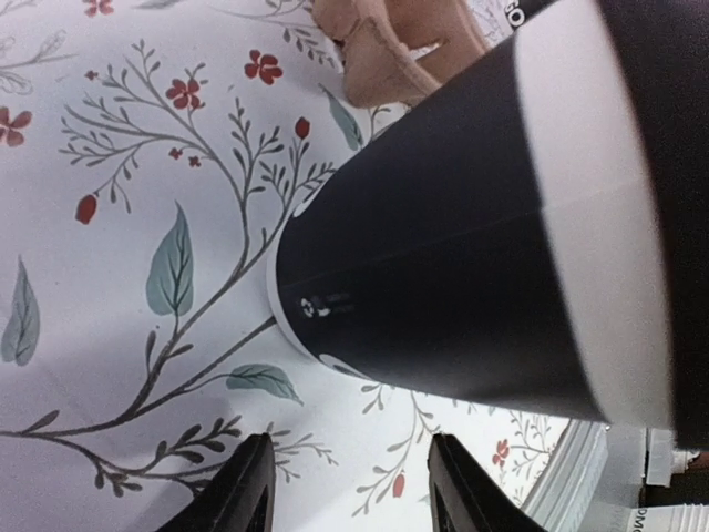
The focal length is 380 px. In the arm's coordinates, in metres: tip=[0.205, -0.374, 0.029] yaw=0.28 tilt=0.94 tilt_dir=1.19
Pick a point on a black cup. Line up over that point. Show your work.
Black cup: at (442, 276)
Spot straight below the gripper: (300, 435)
Error right in the picture ≈ -0.020 m (measured parallel to the ground, though from here the point appears right of the landing spot)
Error up in the picture ≈ 0.040 m
Picture right, in the arm's axes = (cos(yaw), sin(yaw)) = (cos(0.28), sin(0.28)) = (0.961, 0.276)
Picture up, in the arm's axes = (-sin(yaw), cos(yaw)) = (-0.276, 0.961)
Move = error right × picture right + error up × picture up = -0.020 × (0.961, 0.276) + 0.040 × (-0.276, 0.961) = (-0.030, 0.033) m
Goal = tip + move = (0.205, -0.374) + (-0.030, 0.033) = (0.175, -0.341) m
Distance to move = √((-0.030)² + 0.033²) = 0.045 m
Already lined up (within 0.02 m)? 0.045 ≥ 0.02, so no
